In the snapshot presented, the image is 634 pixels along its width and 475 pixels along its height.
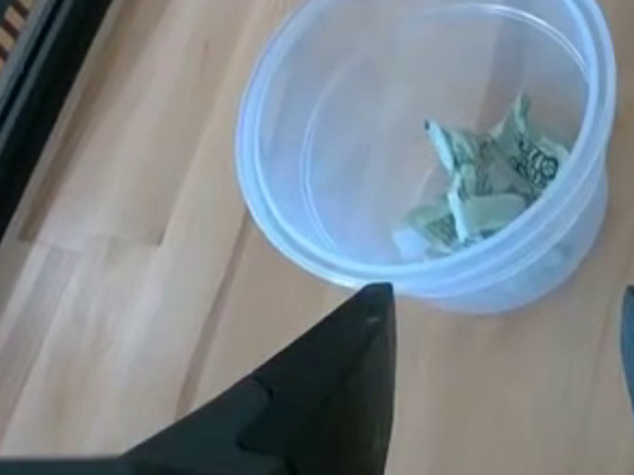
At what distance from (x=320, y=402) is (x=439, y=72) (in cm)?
18.5

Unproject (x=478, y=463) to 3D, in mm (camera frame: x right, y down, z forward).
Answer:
(53, 73, 226)

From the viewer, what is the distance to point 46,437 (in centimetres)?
31.6

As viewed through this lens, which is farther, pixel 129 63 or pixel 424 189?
pixel 129 63

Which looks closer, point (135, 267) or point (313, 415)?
point (313, 415)

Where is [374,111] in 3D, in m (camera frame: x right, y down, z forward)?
(0.020, -0.043, 0.236)

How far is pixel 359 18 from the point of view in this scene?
0.696 feet

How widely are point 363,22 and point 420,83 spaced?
35 mm

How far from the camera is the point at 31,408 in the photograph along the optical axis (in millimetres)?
325

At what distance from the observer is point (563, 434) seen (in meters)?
0.215

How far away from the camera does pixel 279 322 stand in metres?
0.280

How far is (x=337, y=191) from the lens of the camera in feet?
0.740

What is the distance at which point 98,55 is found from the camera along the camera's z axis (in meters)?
0.387

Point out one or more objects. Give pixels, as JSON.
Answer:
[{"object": "round cup", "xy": [430, 122]}]

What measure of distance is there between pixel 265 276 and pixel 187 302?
37mm

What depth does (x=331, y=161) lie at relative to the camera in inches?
8.92

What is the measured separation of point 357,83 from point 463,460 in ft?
0.418

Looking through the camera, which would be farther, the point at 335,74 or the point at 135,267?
the point at 135,267
